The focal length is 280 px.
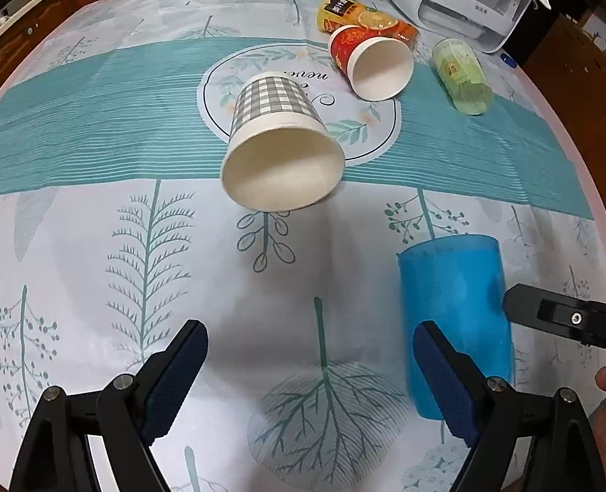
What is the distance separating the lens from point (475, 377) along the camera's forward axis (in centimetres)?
6.9

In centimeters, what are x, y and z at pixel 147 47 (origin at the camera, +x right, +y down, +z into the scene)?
(-19.7, -25.0, 25.4)

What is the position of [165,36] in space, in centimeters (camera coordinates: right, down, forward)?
(-18.3, -27.8, 26.7)

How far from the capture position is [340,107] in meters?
0.245

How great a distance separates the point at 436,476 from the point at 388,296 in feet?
0.471

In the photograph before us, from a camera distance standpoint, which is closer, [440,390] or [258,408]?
[440,390]

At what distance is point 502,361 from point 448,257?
6.6cm

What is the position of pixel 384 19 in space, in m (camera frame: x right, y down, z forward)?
(0.096, -0.273, 0.252)

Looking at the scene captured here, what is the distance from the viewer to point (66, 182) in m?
0.174

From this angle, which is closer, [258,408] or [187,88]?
[258,408]

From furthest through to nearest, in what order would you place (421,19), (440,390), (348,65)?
1. (421,19)
2. (348,65)
3. (440,390)

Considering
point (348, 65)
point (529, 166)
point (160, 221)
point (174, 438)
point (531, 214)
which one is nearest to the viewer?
point (174, 438)

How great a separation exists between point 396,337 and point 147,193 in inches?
7.83

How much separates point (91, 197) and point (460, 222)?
30.2 centimetres

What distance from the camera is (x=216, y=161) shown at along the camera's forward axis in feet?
0.658

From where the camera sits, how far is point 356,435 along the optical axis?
0.144 metres

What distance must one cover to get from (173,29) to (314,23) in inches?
7.88

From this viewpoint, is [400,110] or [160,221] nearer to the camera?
[160,221]

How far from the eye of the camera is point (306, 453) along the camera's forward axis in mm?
136

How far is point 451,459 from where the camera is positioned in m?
0.141

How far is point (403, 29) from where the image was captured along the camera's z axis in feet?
0.817

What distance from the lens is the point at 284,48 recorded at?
0.277m

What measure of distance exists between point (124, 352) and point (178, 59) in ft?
0.969
